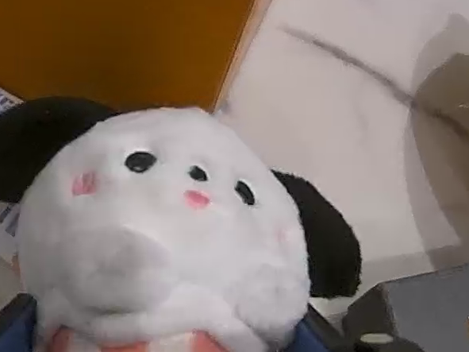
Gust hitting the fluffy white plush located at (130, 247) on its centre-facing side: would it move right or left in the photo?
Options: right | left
left
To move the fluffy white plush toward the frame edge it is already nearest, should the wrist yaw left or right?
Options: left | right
right
